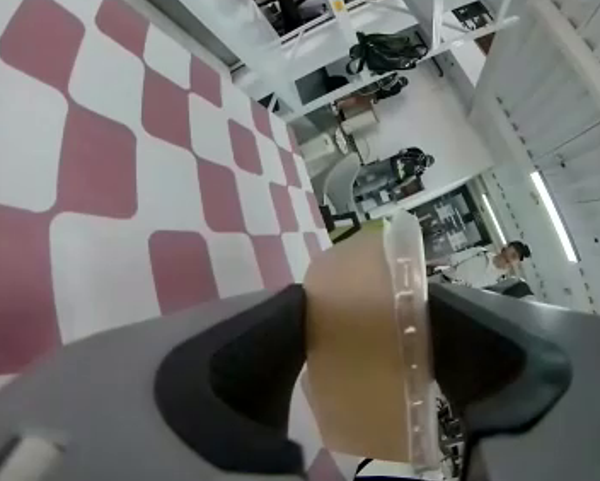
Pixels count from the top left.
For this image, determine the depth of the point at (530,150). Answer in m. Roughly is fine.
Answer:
2.8
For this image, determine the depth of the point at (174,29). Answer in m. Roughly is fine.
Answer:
1.2
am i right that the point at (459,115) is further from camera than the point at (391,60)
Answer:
yes
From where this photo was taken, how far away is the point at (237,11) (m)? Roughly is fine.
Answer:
0.9
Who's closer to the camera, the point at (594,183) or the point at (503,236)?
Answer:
point at (594,183)
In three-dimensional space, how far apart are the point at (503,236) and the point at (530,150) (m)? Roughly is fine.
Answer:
2.6
